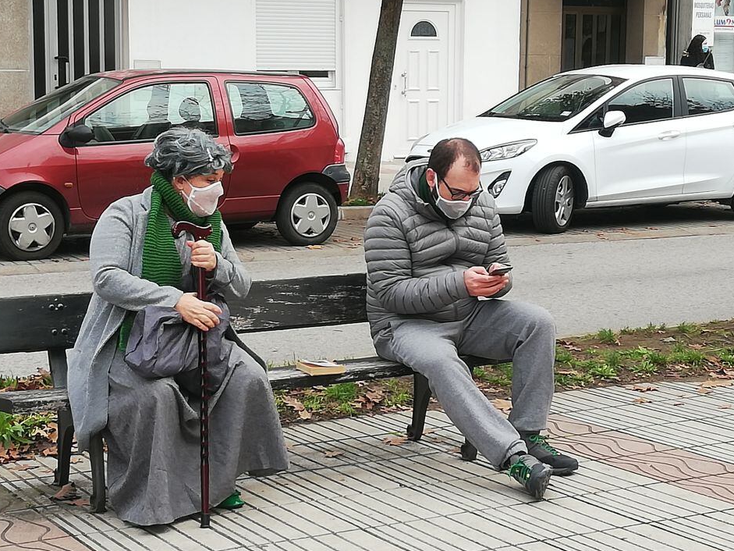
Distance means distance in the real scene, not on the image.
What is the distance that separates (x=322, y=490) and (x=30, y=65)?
15.1m

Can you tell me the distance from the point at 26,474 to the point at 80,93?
297 inches

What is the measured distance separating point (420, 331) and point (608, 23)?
20236 mm

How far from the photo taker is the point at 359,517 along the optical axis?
5192mm

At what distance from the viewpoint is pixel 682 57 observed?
914 inches

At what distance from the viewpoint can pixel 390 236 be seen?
5.93 m

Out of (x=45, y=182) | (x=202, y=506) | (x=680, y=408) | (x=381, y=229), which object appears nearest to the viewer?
(x=202, y=506)

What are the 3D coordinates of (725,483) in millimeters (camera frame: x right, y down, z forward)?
(1475, 854, 5674)

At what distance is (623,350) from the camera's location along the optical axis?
828 cm

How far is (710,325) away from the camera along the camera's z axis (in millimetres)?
9114

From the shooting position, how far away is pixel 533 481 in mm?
5330

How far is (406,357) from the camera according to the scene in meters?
5.84

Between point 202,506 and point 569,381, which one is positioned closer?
point 202,506

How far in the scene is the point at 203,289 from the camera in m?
5.15

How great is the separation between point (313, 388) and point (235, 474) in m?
1.96

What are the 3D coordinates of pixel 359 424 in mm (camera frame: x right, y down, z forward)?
(-37, 717, 6638)

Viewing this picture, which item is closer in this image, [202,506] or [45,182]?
[202,506]

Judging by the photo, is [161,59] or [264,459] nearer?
[264,459]

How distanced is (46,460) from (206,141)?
1.65 metres

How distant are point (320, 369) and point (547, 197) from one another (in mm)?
8682

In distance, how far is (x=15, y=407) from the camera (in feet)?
16.9

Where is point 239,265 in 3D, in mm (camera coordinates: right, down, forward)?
(-497, -38, 5377)

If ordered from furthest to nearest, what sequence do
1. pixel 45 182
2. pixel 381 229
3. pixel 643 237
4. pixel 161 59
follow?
1. pixel 161 59
2. pixel 643 237
3. pixel 45 182
4. pixel 381 229
